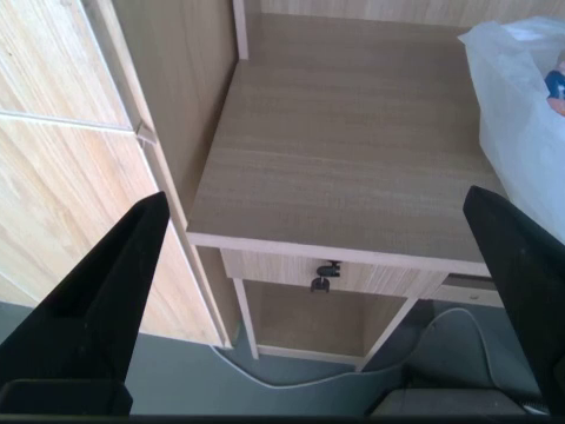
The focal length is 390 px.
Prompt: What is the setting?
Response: It is a wooden desk with a small open compartment below it, standing on a grey-green floor.

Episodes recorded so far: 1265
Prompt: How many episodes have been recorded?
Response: So far, 1265 episodes have been recorded.

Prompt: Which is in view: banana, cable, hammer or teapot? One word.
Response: Cable

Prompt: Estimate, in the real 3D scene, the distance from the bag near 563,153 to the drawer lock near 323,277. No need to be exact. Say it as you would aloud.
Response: Two hundred seventy-two millimetres.

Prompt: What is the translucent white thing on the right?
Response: It is a plastic bag.

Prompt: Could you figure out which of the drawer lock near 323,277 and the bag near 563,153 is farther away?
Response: The drawer lock.

